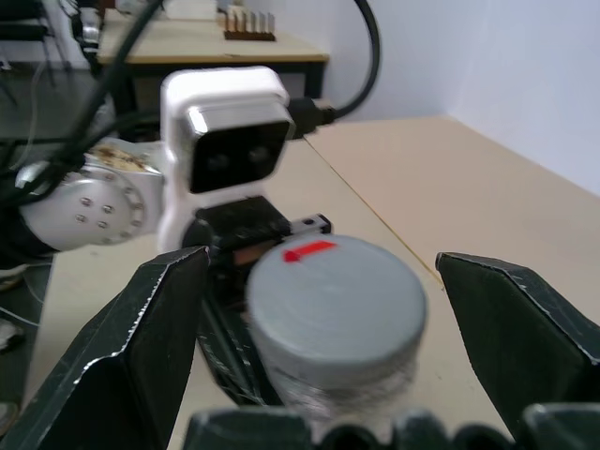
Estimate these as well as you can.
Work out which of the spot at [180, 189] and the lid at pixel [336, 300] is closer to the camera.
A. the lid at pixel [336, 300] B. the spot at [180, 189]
A.
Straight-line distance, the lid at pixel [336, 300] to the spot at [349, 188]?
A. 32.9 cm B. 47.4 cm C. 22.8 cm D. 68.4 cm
B.
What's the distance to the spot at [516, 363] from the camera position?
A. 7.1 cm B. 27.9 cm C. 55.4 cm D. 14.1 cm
A.
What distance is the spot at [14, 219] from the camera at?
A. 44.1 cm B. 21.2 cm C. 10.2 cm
B.
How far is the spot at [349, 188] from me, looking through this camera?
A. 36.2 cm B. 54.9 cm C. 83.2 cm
B.
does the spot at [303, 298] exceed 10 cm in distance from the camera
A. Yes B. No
B.
